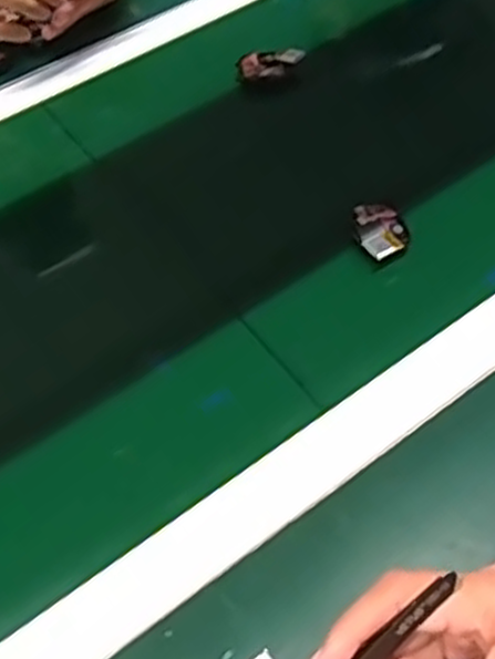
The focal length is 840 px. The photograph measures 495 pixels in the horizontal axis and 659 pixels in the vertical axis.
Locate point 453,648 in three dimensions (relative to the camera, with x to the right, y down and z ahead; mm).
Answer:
(83, 128, 349)

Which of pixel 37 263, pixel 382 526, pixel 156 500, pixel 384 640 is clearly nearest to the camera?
pixel 384 640

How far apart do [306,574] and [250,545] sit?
34mm

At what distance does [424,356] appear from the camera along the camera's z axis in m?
0.53

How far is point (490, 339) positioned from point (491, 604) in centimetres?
23.1

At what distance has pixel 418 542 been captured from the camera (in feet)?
1.52

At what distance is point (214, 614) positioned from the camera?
44.7 centimetres

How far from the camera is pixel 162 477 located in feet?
1.69

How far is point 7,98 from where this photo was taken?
71.8 cm

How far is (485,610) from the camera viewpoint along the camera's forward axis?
0.32m

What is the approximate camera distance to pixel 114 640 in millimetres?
444

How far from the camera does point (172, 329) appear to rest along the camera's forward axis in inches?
59.26

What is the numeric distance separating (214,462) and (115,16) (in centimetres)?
51.2

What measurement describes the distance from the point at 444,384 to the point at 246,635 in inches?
7.24

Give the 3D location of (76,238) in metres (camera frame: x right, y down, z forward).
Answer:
(-0.249, -0.134, 1.229)

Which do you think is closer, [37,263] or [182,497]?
[182,497]

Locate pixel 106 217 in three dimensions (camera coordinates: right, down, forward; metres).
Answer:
(-0.254, -0.203, 1.516)

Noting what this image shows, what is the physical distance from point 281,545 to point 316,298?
17.8cm

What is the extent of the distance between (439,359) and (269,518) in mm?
144

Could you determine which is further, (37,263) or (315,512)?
(37,263)

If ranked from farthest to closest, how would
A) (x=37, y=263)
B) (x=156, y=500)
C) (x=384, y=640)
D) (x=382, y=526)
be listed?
(x=37, y=263), (x=156, y=500), (x=382, y=526), (x=384, y=640)

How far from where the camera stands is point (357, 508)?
0.47 m
